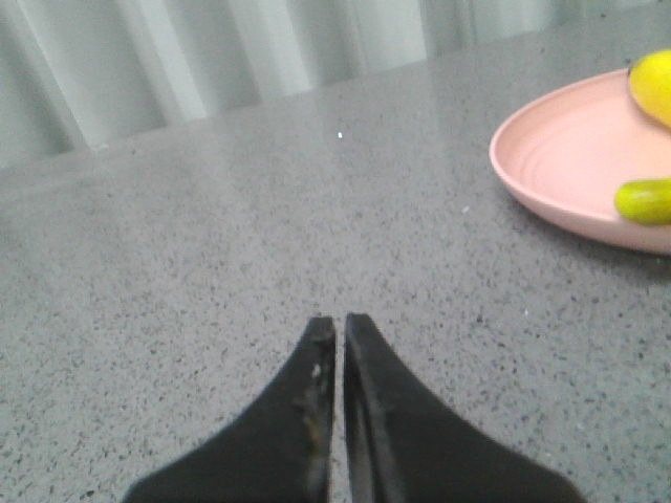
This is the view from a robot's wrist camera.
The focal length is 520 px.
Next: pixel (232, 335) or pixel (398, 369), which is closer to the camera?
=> Pixel (398, 369).
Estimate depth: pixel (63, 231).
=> 44.4 centimeters.
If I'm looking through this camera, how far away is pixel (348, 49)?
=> 65.9 centimeters.
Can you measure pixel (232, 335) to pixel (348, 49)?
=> 49.9 centimeters.
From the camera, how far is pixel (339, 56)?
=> 65.8 centimeters.
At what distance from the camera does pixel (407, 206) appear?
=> 32.0 centimeters.
